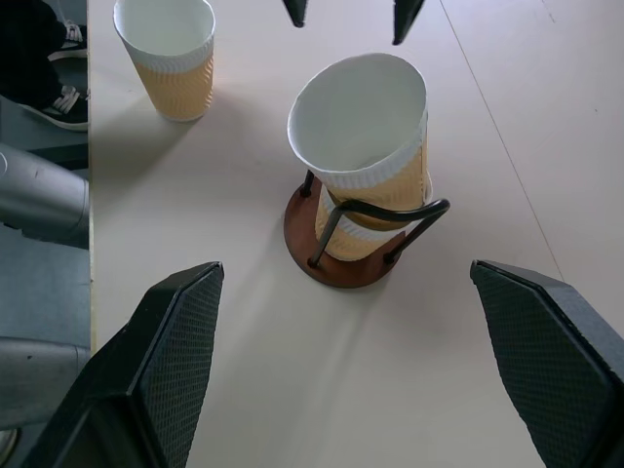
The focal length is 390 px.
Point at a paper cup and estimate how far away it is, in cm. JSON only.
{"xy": [358, 116], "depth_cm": 23.7}
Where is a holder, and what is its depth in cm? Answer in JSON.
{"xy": [336, 273], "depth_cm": 31.2}
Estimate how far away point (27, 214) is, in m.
0.477
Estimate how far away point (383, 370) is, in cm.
30.3
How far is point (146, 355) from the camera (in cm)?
6.2
